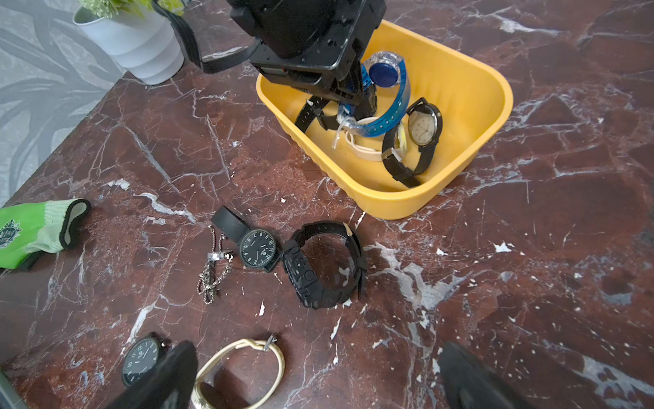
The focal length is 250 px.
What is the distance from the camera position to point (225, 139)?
1.180ft

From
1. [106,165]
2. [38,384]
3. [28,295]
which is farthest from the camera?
[106,165]

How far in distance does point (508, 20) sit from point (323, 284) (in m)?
0.405

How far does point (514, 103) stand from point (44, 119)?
0.799 m

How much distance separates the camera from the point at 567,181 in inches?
9.49

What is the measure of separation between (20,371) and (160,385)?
0.369 meters

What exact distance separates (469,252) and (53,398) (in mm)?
432

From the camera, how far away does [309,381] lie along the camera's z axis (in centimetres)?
20.6

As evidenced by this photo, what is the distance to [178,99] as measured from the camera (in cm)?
43.0

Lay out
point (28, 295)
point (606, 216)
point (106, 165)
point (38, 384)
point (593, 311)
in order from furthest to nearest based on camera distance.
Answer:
1. point (106, 165)
2. point (28, 295)
3. point (38, 384)
4. point (606, 216)
5. point (593, 311)

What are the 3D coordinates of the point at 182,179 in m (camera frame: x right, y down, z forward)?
(-0.204, -0.033, 0.342)

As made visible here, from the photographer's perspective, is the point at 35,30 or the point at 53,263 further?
the point at 35,30

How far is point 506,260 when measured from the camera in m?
0.221

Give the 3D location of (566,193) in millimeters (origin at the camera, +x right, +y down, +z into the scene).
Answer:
(216, -9, 236)

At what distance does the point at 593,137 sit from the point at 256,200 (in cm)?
35.1

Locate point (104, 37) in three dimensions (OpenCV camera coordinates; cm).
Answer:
(-34.3, -24.0, 37.5)

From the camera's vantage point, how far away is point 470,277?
0.219m

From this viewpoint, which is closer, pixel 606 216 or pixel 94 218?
pixel 606 216

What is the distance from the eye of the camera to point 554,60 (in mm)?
306

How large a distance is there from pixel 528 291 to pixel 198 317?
299 millimetres

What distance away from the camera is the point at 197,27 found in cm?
53.8

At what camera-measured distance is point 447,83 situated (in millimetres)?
269

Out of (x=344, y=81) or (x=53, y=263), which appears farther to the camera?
(x=53, y=263)
